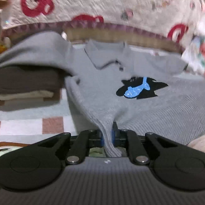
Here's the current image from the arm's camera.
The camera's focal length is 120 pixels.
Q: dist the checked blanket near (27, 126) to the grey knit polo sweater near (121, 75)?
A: The distance is about 39.7 cm.
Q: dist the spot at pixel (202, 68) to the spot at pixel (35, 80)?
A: The distance is about 116.9 cm.
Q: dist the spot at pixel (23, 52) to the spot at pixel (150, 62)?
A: The distance is about 58.8 cm.
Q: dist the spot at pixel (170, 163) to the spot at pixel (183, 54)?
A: The distance is about 109.7 cm.
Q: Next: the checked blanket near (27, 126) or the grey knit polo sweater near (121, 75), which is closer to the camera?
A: The checked blanket sits closer.
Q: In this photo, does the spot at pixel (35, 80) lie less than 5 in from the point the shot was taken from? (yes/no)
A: No.
